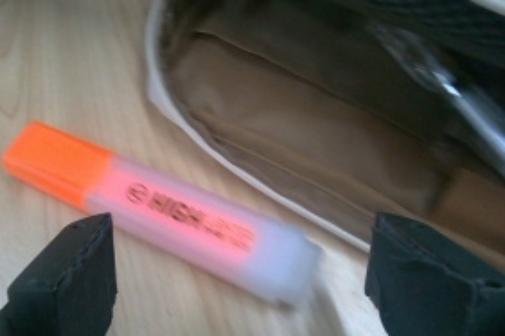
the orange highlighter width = 0.022 m.
